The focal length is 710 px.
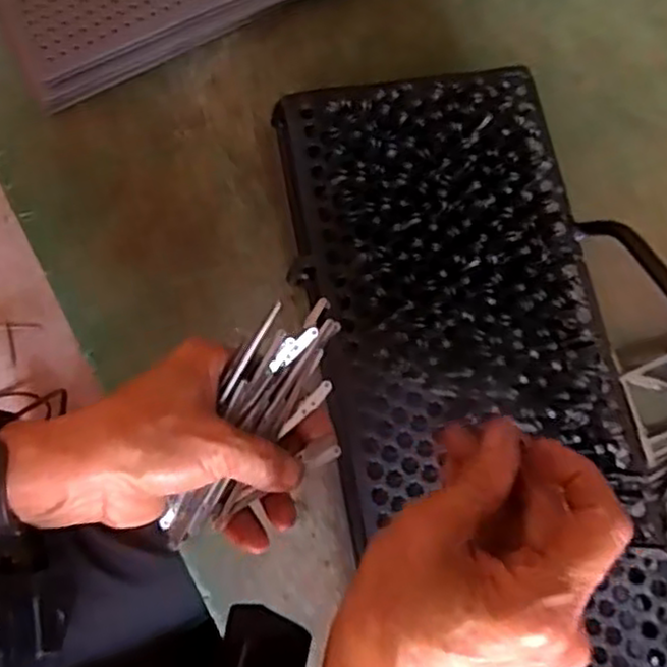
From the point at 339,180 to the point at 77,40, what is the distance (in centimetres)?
18.7

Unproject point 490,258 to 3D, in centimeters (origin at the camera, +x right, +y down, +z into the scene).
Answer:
(7.5, -4.0, 37.0)

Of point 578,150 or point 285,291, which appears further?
point 578,150

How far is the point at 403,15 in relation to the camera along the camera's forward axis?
1.538 feet

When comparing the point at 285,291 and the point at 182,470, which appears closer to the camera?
the point at 182,470

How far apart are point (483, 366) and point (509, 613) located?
0.14 m

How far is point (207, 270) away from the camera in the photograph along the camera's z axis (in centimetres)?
42.7

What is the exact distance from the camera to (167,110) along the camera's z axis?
43.4 cm

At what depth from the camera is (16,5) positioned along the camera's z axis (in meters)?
0.39

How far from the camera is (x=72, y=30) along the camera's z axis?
394 millimetres

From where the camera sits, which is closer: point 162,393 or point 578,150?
point 162,393

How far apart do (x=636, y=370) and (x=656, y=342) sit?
24mm

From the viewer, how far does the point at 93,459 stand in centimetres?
27.8

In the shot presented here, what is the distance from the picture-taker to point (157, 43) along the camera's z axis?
0.41m

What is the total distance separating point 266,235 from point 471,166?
12.9 centimetres

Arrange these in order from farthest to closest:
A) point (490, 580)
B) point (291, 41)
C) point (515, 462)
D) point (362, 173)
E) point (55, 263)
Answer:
point (291, 41), point (55, 263), point (362, 173), point (515, 462), point (490, 580)

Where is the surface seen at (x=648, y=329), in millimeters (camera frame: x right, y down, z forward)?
(184, -7, 470)

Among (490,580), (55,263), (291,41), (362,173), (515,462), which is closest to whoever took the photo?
(490,580)

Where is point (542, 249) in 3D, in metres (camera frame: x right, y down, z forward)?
(0.102, -0.045, 0.377)

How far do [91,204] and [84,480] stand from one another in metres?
0.20

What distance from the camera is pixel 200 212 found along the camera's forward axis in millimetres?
430

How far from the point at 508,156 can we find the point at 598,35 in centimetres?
17.8

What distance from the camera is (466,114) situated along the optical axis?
0.38 metres
